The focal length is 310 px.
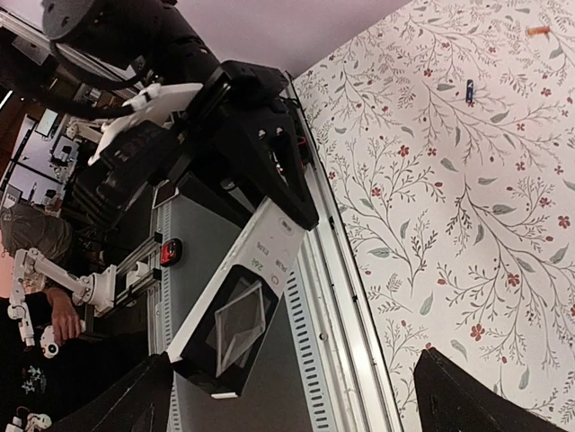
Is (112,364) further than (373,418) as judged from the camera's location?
Yes

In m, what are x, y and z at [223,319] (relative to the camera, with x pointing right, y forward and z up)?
(-0.026, 0.113, -0.041)

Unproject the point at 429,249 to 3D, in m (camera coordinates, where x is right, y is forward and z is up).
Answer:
(0.180, 0.364, -0.045)

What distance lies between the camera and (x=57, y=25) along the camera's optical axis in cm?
11.5

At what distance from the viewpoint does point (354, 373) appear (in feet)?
1.202

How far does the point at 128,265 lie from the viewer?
85.1 centimetres

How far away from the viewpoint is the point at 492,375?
0.847 ft

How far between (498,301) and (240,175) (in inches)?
12.28

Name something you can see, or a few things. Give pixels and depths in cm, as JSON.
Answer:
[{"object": "tiny dark stick", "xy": [470, 90], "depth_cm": 38.7}]

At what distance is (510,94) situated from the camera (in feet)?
1.141

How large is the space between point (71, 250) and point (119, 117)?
2710mm

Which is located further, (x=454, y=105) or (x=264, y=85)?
(x=454, y=105)

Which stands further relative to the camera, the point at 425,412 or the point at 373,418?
the point at 373,418

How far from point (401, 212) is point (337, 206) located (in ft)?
0.354

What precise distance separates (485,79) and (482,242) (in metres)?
0.263

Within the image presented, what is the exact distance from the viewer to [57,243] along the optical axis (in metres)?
1.995

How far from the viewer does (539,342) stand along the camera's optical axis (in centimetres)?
23.8

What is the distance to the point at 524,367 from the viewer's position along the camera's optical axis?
23.8 centimetres
